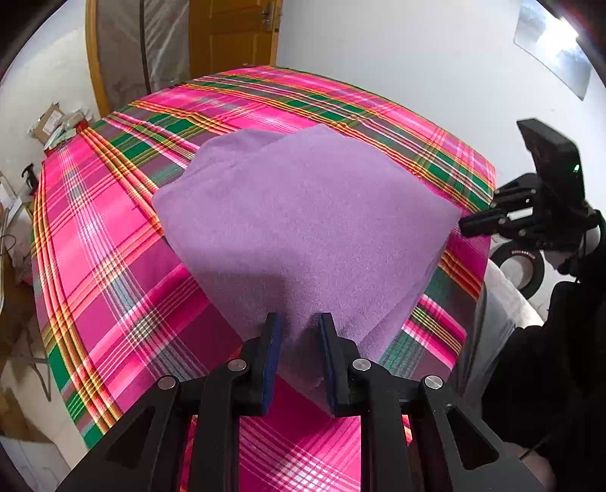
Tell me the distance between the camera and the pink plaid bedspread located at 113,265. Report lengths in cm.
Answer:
15.1 cm
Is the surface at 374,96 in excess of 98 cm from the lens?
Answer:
no
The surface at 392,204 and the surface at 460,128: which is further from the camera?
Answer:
the surface at 460,128
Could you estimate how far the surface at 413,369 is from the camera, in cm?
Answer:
14.0 cm
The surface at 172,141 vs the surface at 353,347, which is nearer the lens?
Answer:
the surface at 353,347
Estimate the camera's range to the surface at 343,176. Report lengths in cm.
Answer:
19.5 cm
